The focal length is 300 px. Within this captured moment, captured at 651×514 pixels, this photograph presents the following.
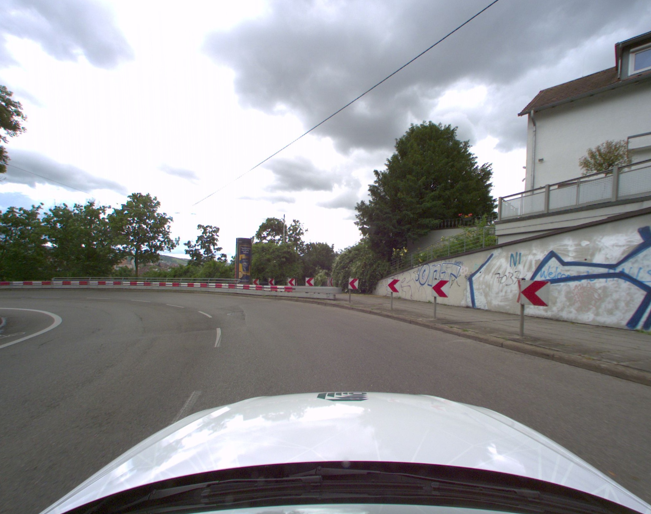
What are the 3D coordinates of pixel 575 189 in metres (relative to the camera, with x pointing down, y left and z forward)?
(-2.12, -7.98, 9.46)

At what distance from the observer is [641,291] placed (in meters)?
6.89

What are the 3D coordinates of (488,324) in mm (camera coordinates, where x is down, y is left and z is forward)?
(1816, -4400, 7877)

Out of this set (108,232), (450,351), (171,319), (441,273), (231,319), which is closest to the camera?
(450,351)

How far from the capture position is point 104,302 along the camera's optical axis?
72.6 ft

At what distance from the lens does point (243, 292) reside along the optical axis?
2444cm

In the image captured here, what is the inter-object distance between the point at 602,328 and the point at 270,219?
40.7 m

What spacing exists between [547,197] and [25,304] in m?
32.3

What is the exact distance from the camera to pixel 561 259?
8865 millimetres

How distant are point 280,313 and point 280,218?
33.1 m

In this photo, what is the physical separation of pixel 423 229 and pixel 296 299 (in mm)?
8909

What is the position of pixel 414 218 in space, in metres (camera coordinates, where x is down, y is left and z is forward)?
(-2.32, -5.57, 18.76)

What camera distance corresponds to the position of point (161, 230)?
124 feet

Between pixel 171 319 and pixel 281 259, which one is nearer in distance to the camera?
pixel 171 319

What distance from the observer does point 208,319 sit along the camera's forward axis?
12130mm

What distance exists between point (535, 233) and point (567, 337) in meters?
5.40

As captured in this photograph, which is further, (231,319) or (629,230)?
(231,319)

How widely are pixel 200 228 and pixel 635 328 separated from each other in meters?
42.2

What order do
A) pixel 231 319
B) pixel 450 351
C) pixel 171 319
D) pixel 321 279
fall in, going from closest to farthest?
1. pixel 450 351
2. pixel 231 319
3. pixel 171 319
4. pixel 321 279

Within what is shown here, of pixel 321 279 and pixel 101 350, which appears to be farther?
pixel 321 279

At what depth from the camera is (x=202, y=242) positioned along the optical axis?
41.3m

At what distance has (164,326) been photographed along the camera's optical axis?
10913 millimetres

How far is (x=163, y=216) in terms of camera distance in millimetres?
37987
